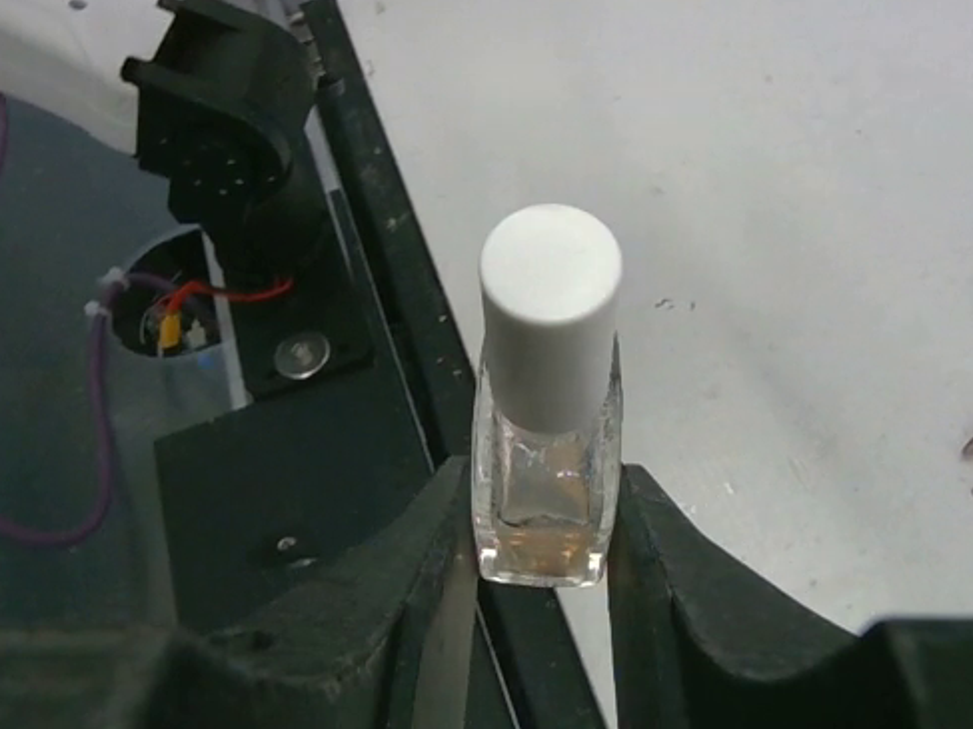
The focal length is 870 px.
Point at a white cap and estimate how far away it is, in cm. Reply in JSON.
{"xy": [550, 268], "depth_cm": 9.1}
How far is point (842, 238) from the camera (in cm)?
48.4
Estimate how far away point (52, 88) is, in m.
0.380
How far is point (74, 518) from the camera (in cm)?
43.7
